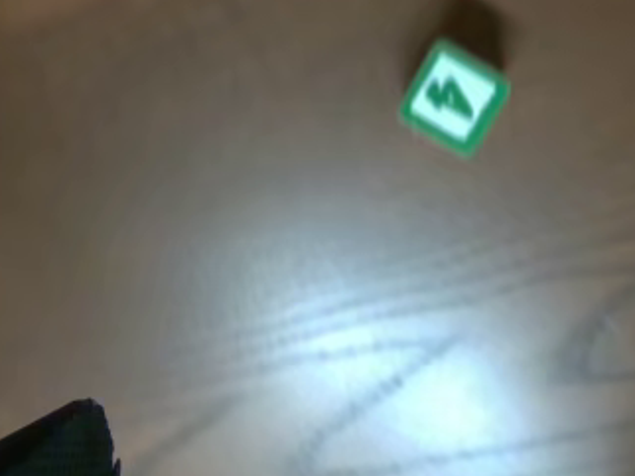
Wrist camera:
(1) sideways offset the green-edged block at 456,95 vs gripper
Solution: 14mm right, approximately.
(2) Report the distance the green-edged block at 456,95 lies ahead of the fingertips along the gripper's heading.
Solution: Roughly 145mm ahead of the tips.
